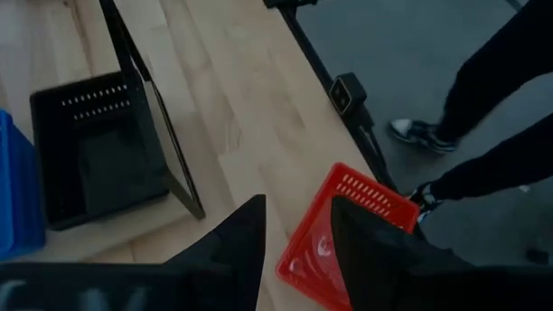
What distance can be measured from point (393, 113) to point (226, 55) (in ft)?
3.71

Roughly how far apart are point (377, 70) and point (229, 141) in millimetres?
1317

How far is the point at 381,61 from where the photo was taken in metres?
1.55

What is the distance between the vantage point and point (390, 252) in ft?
0.21

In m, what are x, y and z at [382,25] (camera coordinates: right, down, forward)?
(0.600, -0.733, 1.657)

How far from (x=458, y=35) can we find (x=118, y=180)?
1.93 metres

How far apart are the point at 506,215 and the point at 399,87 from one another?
74.3cm

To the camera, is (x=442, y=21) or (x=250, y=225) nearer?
(x=250, y=225)

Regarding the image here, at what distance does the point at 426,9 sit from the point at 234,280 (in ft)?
6.92

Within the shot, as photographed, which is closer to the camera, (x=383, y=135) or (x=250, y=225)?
(x=250, y=225)

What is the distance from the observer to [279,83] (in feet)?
1.55

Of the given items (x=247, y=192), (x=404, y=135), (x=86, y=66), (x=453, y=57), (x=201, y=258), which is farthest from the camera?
(x=453, y=57)

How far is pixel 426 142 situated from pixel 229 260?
1412 mm

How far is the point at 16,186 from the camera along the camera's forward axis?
28.2 centimetres

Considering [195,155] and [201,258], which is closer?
[201,258]

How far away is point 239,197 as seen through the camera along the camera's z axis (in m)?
0.39

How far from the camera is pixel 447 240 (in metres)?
1.17

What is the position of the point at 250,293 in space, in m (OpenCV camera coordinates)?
(-0.007, 0.036, 0.076)

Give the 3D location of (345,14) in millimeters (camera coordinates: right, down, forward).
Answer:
(396, -810, 1680)

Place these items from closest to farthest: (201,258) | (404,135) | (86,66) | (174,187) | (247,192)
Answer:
1. (201,258)
2. (174,187)
3. (247,192)
4. (86,66)
5. (404,135)

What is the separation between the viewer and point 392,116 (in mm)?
1410

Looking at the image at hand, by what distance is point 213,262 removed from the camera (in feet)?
0.20

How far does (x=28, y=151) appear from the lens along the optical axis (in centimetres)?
33.0
